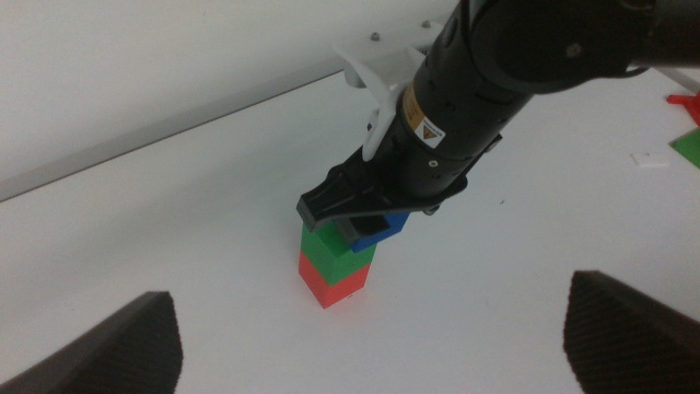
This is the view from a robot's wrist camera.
Question: From the camera, how far is the point at (614, 33)?
Answer: 18.7 centimetres

Question: What depth does the camera see the blue cube at (395, 226) at?
Answer: 36.7 centimetres

Question: Distance of the point at (131, 375) from the lens?
Answer: 9.7 centimetres

Question: dist the green cube at (326, 251) to the point at (479, 46)?
Answer: 25.1 centimetres

